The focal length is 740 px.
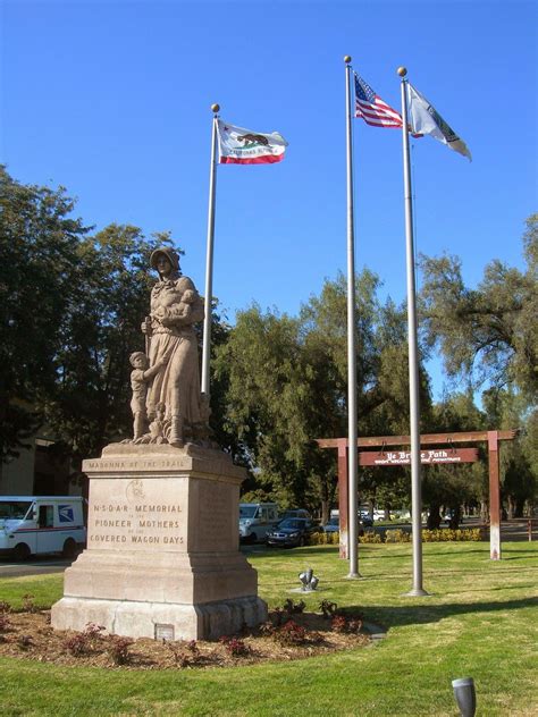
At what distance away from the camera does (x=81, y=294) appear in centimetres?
3634

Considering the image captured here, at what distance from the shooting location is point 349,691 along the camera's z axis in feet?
21.9

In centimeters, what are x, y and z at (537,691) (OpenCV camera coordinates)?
(249, 309, 683)

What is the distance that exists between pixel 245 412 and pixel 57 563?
47.1 feet

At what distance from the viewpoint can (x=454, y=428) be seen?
3944cm

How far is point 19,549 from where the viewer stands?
85.3 feet

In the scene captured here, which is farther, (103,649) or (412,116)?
(412,116)

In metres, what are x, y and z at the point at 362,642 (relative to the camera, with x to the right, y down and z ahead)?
(1.19, 3.63, 9.38)

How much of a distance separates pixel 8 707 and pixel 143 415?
16.2 ft

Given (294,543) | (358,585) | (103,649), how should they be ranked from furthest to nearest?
1. (294,543)
2. (358,585)
3. (103,649)

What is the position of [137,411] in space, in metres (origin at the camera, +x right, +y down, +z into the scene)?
(-1.89, 0.76, 10.58)

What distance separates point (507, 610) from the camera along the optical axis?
12.0 meters

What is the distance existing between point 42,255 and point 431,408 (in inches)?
802

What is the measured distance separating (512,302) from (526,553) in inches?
399

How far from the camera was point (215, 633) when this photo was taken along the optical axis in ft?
29.4

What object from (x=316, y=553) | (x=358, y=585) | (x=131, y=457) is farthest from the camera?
(x=316, y=553)

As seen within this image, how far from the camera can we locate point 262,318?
38.1 metres

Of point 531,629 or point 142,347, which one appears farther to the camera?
point 142,347

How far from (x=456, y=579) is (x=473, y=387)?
14.9m

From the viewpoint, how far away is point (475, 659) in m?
8.15

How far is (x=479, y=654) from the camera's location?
845 centimetres

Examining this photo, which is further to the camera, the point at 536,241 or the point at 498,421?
the point at 498,421

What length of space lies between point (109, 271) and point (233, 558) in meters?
30.1
